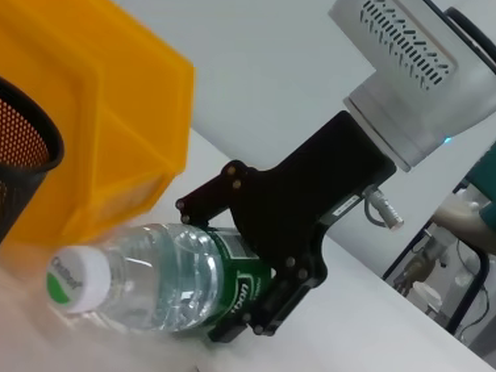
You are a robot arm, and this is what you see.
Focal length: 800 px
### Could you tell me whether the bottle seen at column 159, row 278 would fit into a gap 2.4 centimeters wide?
no

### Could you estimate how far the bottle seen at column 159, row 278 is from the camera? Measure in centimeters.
42.5 centimeters

